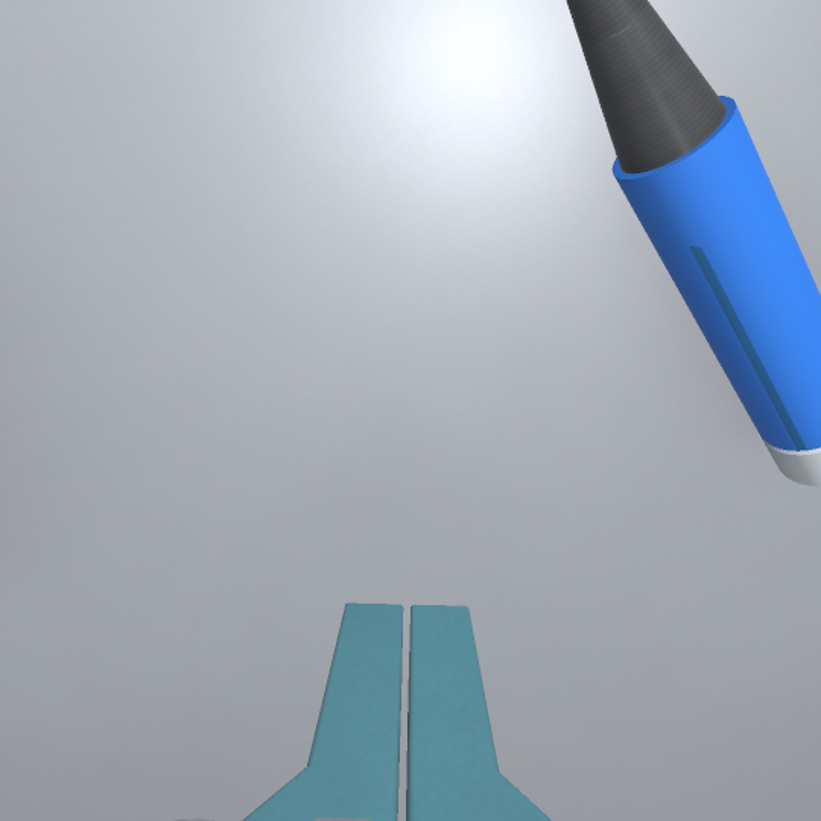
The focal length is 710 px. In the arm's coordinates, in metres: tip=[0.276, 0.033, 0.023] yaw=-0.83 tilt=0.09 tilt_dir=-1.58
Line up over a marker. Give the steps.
Marker: at (725, 244)
Spot straight below the gripper: (397, 505)
Offset right in the image ≈ 0.043 m
Offset up in the image ≈ 0.059 m
Image right, in the arm's axes = (cos(yaw), sin(yaw)) = (cos(-0.83), sin(-0.83)) = (0.675, -0.738)
Image up, in the arm's axes = (-sin(yaw), cos(yaw)) = (0.738, 0.675)
Move = offset right · image right + offset up · image up = 0.043 · (0.675, -0.738) + 0.059 · (0.738, 0.675) = (0.073, 0.008) m
Target = tip + move = (0.276, 0.033) + (0.073, 0.008) = (0.349, 0.041) m
Length of the move = √(0.073² + 0.008²) = 0.073 m
Lined up already (within 0.02 m)? 0.073 ≥ 0.02, so no
